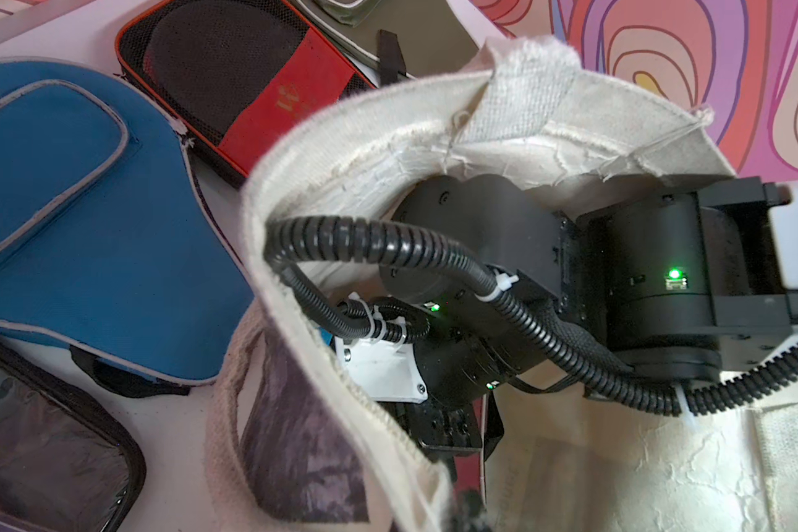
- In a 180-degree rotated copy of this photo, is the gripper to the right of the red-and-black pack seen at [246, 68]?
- no
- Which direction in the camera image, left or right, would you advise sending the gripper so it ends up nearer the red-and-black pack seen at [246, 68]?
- left
